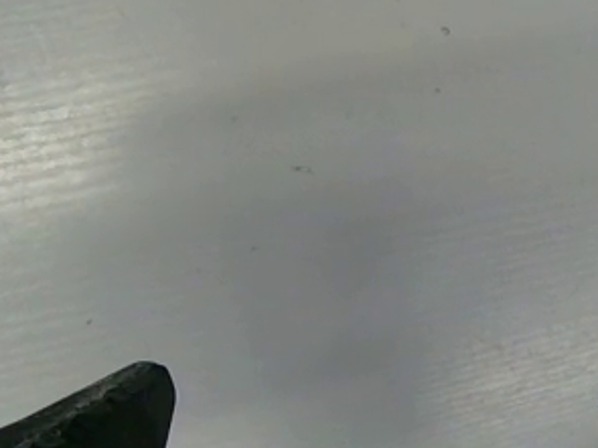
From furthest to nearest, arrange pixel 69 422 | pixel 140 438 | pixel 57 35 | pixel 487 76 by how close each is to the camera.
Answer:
pixel 487 76 > pixel 57 35 > pixel 140 438 > pixel 69 422

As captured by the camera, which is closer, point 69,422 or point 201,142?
point 69,422

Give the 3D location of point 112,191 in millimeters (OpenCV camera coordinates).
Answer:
(-63, -11, 288)

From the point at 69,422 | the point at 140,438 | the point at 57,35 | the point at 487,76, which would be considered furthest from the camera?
the point at 487,76

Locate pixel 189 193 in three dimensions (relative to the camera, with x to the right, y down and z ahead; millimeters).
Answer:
(-38, -11, 292)

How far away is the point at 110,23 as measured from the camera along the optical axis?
0.932 ft

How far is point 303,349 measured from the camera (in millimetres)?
303

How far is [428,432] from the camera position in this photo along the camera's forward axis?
31.4 cm

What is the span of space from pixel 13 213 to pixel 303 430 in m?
0.129

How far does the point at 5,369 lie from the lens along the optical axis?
11.29 inches

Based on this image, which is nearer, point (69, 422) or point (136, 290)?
point (69, 422)

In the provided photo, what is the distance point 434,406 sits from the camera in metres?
0.314

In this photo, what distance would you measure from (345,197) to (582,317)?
0.115 m

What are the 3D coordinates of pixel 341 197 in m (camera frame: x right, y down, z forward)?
(0.017, -0.010, 0.301)

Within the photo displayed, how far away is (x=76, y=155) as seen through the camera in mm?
285

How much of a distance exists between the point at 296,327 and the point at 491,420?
0.305 feet

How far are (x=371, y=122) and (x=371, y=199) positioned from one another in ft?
0.094

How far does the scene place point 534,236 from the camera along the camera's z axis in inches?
12.41

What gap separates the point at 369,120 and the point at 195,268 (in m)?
0.085

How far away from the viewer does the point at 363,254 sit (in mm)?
304

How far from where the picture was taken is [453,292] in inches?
12.27

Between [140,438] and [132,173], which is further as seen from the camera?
[132,173]

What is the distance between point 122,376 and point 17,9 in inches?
7.08
